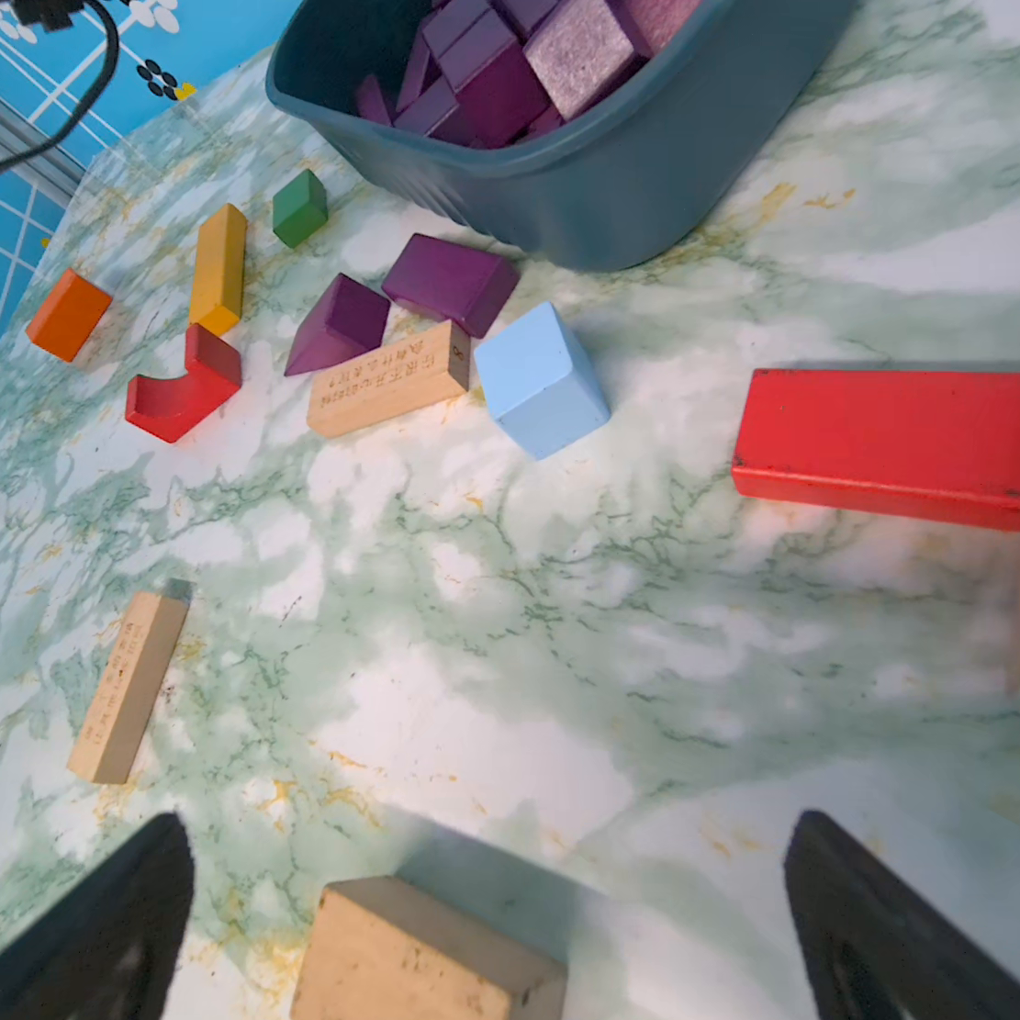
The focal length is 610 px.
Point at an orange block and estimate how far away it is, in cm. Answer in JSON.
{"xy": [72, 308], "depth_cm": 45.7}
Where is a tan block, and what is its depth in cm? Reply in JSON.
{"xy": [415, 984], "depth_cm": 13.7}
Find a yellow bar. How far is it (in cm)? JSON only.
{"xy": [219, 273], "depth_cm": 35.6}
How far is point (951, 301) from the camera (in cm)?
16.1
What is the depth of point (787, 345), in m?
0.179
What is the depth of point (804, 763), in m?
0.141
